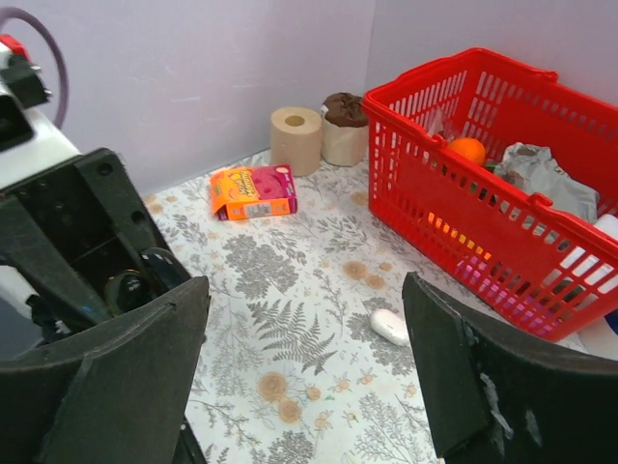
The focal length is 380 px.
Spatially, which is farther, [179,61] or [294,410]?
[179,61]

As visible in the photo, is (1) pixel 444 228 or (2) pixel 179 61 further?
(2) pixel 179 61

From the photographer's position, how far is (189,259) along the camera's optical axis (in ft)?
2.174

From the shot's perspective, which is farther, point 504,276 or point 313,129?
point 313,129

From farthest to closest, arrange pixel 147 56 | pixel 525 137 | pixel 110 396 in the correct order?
pixel 525 137, pixel 147 56, pixel 110 396

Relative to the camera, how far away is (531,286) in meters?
0.516

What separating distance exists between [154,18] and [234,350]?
0.549m

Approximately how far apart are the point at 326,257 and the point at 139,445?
58.7 centimetres

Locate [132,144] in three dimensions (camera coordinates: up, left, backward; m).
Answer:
(0.178, 0.343, -0.734)

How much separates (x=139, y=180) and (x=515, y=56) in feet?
2.514

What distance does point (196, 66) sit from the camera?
710 millimetres

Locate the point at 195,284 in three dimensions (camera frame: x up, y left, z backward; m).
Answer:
(-0.017, 0.039, -0.131)

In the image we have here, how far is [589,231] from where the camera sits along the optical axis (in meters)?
0.396

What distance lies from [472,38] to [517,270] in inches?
18.74

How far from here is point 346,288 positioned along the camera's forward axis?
630 millimetres

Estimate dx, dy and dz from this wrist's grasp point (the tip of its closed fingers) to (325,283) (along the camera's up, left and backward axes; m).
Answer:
(-0.060, -0.029, -0.486)

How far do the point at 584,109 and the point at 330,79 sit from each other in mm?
535

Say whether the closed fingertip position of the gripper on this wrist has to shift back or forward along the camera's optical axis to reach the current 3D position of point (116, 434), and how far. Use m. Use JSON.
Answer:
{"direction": "back", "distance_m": 0.071}

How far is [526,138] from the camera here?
2.284ft

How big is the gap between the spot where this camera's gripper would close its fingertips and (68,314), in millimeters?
146

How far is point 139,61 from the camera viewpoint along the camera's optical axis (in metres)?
0.647

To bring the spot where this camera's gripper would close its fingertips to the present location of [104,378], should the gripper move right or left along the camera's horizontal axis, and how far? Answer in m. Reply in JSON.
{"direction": "left", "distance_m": 0.038}

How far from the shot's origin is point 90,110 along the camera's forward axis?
2.131 feet

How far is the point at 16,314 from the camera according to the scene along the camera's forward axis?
584 mm

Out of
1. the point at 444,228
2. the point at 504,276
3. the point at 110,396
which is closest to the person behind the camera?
the point at 110,396

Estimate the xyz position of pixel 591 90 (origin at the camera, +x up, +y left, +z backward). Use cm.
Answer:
(23.8, -46.0, -61.2)

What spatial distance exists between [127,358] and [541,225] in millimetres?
508
